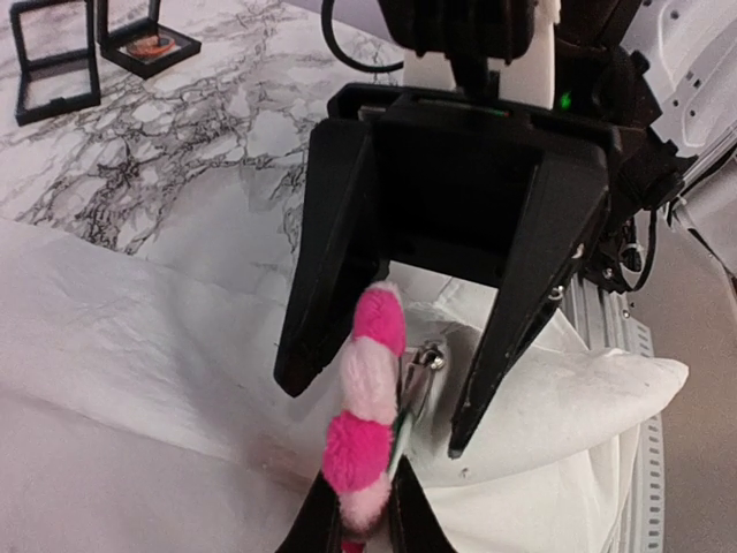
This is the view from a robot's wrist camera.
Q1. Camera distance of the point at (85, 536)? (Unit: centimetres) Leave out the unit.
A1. 10.3

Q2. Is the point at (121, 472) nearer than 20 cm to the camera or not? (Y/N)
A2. Y.

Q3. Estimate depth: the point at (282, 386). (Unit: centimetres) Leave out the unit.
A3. 9.7

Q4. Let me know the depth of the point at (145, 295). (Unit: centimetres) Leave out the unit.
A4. 16.7

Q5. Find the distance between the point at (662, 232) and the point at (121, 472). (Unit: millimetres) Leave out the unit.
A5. 701

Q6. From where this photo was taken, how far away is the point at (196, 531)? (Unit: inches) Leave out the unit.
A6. 4.7

